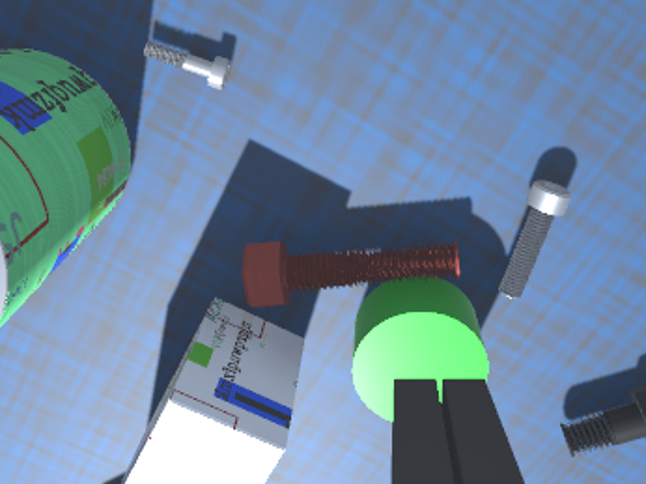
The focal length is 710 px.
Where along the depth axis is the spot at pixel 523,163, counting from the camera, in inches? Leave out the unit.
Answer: 11
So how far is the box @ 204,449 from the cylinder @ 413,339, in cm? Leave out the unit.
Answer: 9
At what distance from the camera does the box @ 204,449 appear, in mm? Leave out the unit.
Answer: 250
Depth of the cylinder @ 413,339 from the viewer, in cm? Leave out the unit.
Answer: 27
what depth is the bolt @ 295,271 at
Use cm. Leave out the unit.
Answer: 28
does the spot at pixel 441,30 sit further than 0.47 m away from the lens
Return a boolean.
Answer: False
